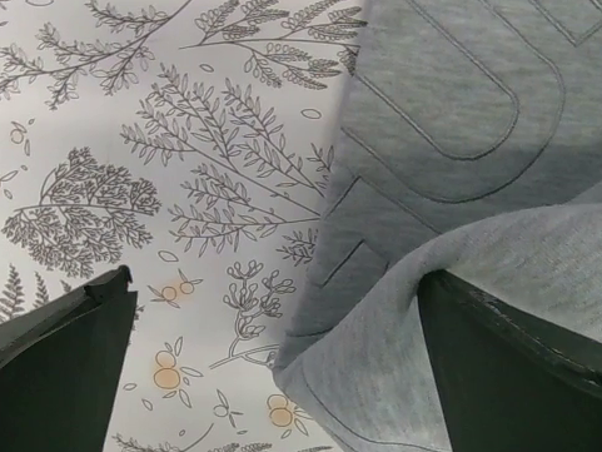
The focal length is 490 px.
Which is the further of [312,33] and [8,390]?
[312,33]

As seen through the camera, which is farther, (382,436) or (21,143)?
(21,143)

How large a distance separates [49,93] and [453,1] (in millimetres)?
170

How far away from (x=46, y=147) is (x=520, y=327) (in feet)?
0.656

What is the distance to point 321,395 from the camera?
0.599ft

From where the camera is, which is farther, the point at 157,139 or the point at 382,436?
the point at 157,139

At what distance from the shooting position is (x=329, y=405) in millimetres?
181

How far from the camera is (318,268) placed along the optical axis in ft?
0.700

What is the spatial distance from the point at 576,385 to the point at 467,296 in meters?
0.047

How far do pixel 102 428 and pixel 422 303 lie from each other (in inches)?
3.73

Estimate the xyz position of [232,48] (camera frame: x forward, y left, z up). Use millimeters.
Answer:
(198, 28, 72)

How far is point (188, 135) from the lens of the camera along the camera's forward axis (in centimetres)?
20.7

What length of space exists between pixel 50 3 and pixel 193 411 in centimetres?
19.3

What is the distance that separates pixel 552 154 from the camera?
0.194 metres

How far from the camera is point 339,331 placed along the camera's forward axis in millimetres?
175

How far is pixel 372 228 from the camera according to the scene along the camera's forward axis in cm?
20.6

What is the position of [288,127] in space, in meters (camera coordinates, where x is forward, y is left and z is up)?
(0.204, 0.005, 0.041)

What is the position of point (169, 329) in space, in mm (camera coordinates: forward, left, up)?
(227, 61, -48)

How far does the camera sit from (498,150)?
7.74 inches

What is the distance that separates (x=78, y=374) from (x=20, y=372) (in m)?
0.025

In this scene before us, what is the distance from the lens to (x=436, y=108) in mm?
195

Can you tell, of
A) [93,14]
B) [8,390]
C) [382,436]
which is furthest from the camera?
[93,14]

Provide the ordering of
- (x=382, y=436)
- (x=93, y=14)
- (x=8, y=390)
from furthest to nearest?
(x=93, y=14) → (x=382, y=436) → (x=8, y=390)
